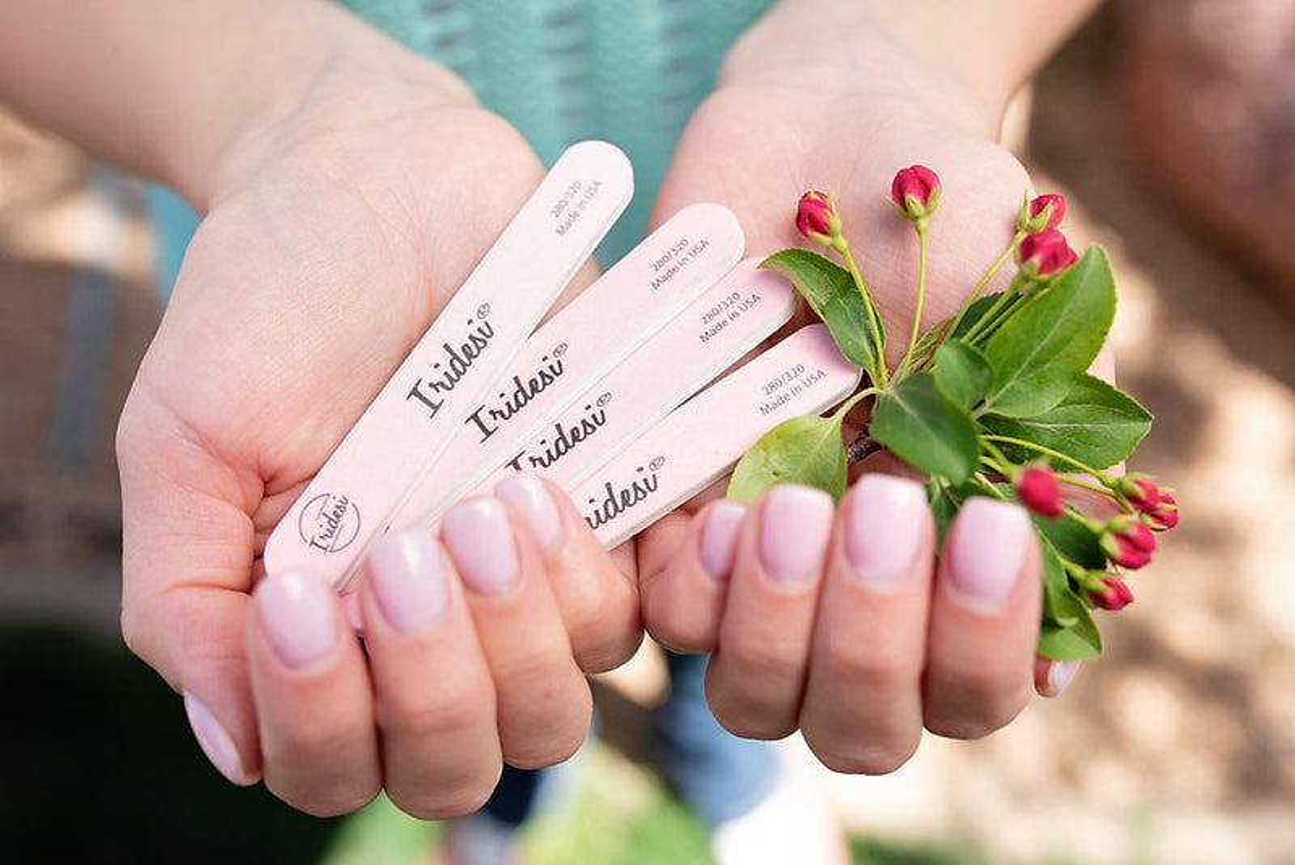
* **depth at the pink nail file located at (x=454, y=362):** 29 centimeters
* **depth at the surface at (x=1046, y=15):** 33 centimeters
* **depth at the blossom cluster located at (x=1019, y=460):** 27 centimeters
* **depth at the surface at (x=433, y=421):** 29 centimeters
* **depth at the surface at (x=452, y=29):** 33 centimeters
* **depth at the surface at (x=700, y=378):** 29 centimeters
